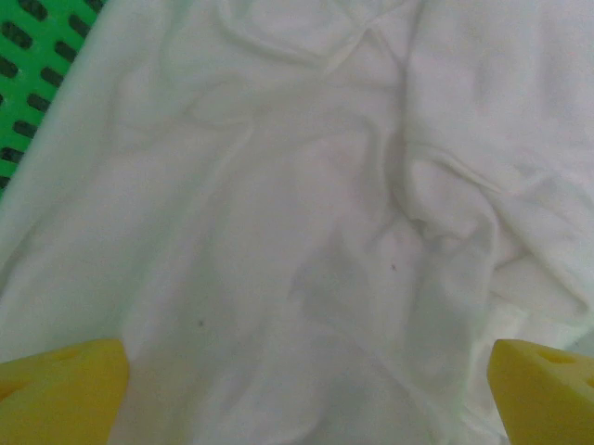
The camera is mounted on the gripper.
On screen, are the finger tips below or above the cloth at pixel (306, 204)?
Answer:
below
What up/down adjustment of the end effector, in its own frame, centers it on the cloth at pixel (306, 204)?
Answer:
up by 2.7 centimeters
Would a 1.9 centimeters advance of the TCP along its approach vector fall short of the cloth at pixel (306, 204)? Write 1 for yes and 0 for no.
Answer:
1
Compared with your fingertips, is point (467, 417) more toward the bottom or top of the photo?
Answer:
bottom
